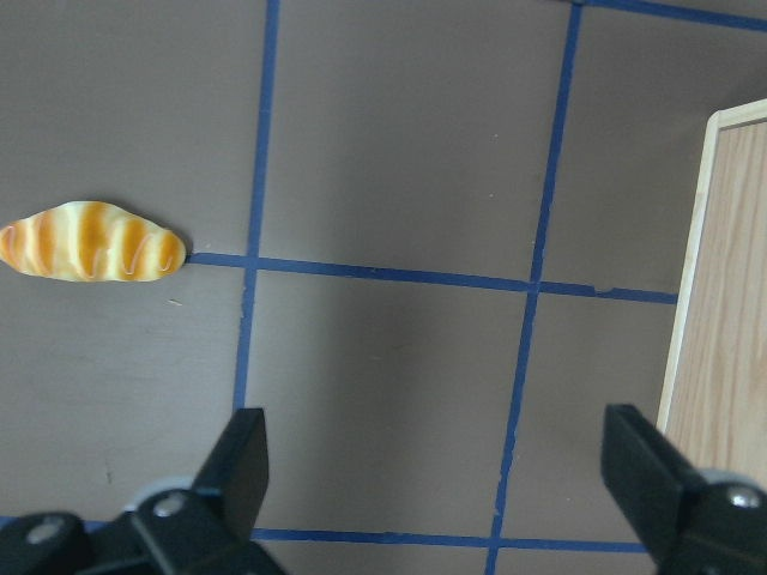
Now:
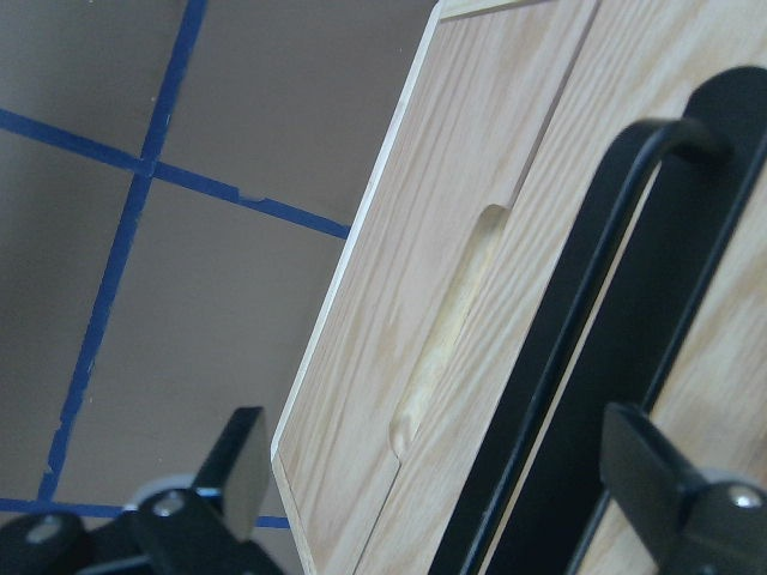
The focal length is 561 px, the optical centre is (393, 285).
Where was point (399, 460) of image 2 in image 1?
out of view
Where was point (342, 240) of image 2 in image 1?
[673, 305]
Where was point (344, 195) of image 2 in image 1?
[668, 272]
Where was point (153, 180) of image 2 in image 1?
[539, 294]
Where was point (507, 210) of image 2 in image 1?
out of view
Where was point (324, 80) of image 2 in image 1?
[639, 196]
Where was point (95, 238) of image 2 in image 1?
[508, 341]
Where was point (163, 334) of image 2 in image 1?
[559, 401]
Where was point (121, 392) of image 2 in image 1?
[537, 448]
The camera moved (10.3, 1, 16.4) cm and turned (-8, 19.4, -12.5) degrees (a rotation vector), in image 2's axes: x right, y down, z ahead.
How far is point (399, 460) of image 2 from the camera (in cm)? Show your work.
In image 1: out of view, so can't triangulate
Depth by eye ~ 25.6 cm
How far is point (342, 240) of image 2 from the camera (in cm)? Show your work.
In image 1: (673, 305)
Lens distortion: small
Corrected for the turn = (673, 305) rotated by (8, -19.4, 12.5) degrees = (463, 263)
Parallax in x = 463 - 342 = 121 px
Pixels from centre = 463 - 393 = 70 px
Depth = (focal length * move right - pixels from centre * move ahead) / parallax = (561 * 10.3 - 70 * 16.4) / 121 = (5778.3 - 1148) / 121 = 4630.3 / 121 = 38.3 cm
